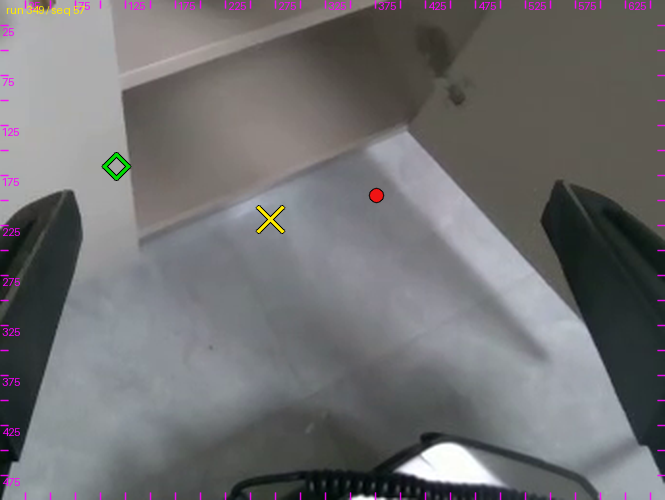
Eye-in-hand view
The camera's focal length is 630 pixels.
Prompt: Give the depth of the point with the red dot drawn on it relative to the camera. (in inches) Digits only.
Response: 34.1

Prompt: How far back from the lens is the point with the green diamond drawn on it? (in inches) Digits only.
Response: 18.7

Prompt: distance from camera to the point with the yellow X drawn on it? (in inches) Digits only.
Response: 32.0

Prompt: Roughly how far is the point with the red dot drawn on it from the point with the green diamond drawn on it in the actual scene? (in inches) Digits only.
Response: 17.7

